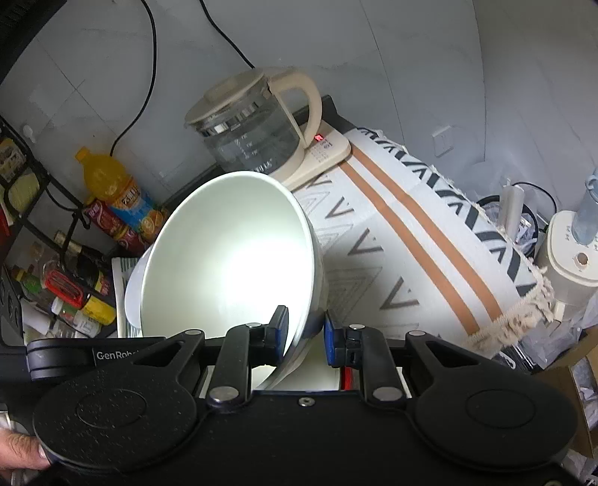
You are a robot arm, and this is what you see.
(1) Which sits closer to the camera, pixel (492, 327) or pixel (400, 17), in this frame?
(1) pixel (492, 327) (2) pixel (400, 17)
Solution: (1) pixel (492, 327)
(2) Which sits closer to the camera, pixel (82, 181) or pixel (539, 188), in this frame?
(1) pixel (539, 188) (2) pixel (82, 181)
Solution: (2) pixel (82, 181)
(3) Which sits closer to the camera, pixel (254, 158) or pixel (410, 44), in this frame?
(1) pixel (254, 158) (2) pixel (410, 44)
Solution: (1) pixel (254, 158)
